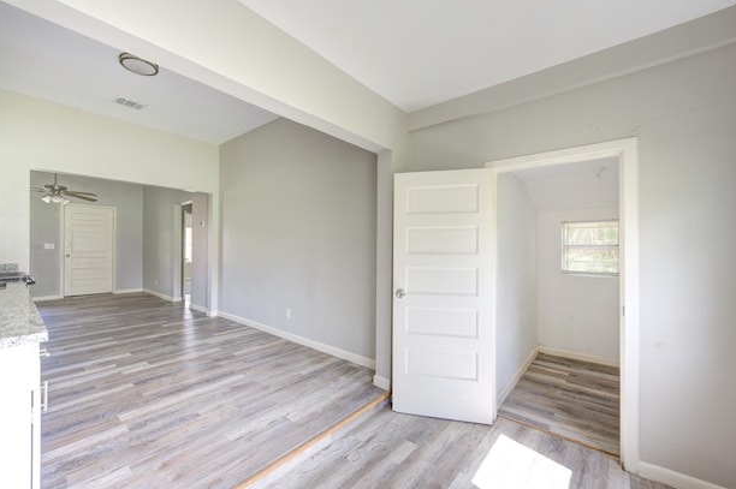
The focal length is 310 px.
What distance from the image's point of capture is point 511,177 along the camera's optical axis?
3102 mm

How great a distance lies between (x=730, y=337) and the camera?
5.69 feet

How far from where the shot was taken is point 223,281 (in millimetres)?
5299

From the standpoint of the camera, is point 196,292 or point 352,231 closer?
point 352,231

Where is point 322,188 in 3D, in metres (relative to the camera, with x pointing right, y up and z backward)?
(-0.56, 0.69, -3.75)

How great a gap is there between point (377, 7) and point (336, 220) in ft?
7.16

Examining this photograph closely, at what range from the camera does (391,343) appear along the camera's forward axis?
2896 mm

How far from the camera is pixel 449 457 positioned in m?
2.03

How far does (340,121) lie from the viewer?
2326mm

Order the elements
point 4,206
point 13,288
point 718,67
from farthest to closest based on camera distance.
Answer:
point 4,206 > point 13,288 > point 718,67

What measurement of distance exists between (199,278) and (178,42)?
16.6 feet

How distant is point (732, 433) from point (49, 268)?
398 inches

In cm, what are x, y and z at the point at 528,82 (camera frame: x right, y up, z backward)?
(120, 122, -233)

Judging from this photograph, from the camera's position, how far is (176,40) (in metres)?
1.43

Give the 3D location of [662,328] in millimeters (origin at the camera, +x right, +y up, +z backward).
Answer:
(1781, -510, -1901)

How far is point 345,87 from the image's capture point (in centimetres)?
239

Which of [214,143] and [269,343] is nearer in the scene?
[269,343]

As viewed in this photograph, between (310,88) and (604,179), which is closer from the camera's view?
(310,88)

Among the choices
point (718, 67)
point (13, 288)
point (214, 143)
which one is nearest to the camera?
point (718, 67)

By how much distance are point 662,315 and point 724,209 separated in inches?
26.4

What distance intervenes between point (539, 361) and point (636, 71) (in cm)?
319

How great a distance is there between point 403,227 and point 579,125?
4.73ft

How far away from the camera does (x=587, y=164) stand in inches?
118
